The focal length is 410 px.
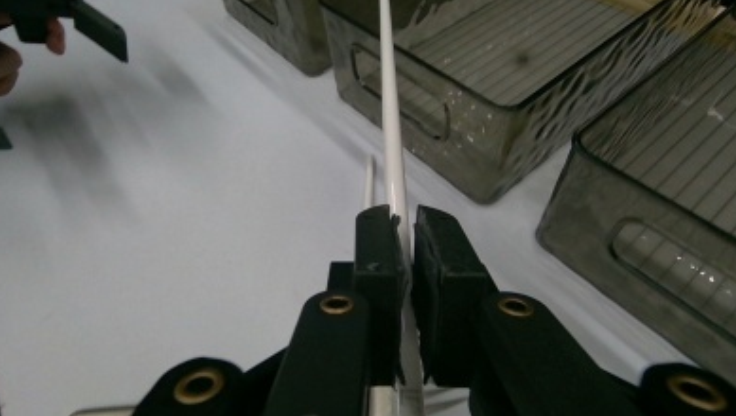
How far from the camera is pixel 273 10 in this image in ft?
1.041

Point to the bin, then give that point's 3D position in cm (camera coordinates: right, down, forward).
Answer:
(528, 65), at (12.3, -11.0, 31.7)

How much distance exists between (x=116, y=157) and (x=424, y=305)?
304 millimetres

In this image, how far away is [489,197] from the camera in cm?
23.9

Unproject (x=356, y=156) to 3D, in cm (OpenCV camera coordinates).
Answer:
(-0.8, -3.5, 28.0)

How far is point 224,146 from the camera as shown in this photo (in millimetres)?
299

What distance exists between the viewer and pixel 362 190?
263 millimetres

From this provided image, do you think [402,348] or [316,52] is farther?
[316,52]

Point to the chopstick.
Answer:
(390, 123)

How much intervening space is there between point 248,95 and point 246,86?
1.2cm

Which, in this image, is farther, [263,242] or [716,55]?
[716,55]

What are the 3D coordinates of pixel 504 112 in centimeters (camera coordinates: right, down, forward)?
(6.1, -4.3, 18.6)

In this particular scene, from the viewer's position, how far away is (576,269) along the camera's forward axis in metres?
0.214

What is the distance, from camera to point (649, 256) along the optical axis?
0.562 ft

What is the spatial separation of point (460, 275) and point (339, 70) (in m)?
0.242

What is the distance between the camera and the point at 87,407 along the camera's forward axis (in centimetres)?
20.0

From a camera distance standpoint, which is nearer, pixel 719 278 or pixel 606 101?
pixel 719 278

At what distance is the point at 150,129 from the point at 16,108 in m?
0.142

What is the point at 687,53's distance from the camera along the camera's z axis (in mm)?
210
